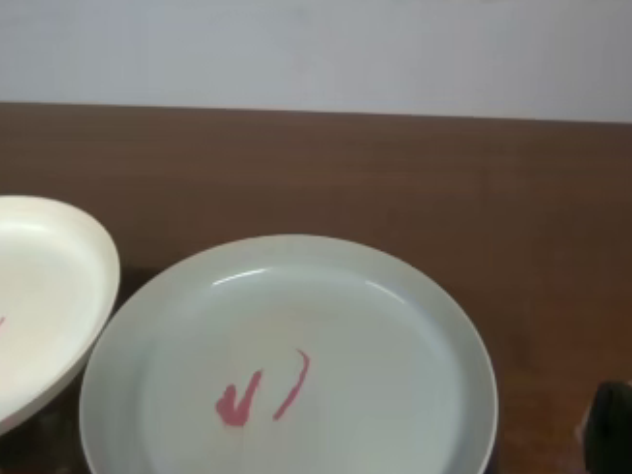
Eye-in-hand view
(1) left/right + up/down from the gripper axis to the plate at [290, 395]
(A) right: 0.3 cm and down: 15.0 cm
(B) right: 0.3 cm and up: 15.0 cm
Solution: A
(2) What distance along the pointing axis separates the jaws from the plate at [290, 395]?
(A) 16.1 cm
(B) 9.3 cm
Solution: A
